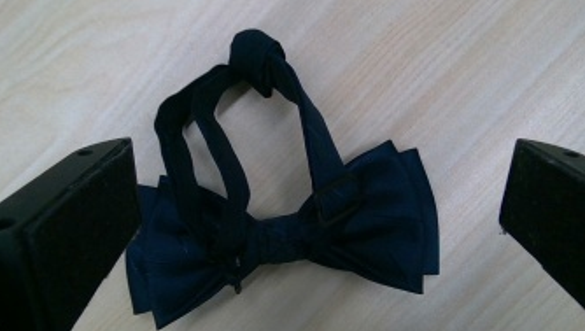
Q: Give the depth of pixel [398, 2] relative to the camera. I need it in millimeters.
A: 155 mm or so.
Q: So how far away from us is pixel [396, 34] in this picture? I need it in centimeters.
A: The depth is 15.4 cm.
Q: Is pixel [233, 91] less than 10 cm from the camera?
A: No.
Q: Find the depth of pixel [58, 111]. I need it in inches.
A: The camera is 6.2 in from pixel [58, 111].
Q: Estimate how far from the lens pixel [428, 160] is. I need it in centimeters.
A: 15.1 cm.
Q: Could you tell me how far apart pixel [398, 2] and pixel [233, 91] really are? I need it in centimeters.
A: Approximately 7.8 cm.
